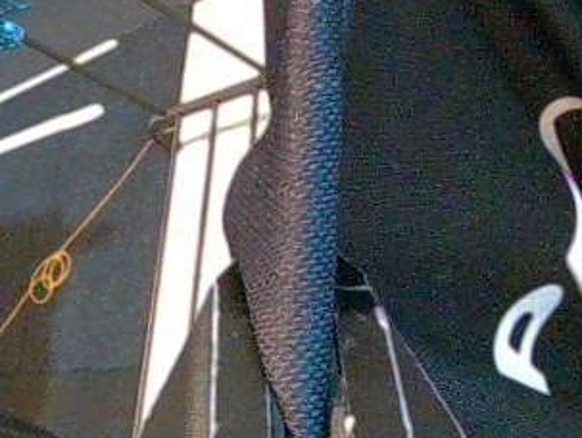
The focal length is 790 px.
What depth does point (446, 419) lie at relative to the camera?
7.4 cm

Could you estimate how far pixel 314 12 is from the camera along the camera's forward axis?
0.266 ft

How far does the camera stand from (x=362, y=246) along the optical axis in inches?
4.44

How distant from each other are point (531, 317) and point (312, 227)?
0.091 m

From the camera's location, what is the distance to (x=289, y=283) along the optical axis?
7.8 cm

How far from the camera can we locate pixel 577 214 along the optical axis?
162 millimetres

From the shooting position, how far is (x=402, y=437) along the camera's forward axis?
0.232 ft

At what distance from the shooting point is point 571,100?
0.162m

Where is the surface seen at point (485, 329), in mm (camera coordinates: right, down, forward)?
(31, 18, 129)

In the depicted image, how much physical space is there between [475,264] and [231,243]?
6.3 centimetres

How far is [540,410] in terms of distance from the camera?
0.129 m

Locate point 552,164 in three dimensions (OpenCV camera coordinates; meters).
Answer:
(0.053, -0.011, 0.165)

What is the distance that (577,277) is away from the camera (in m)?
0.167

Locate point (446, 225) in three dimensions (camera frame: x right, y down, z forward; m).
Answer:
(0.023, 0.001, 0.122)

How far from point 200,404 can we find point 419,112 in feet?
0.205
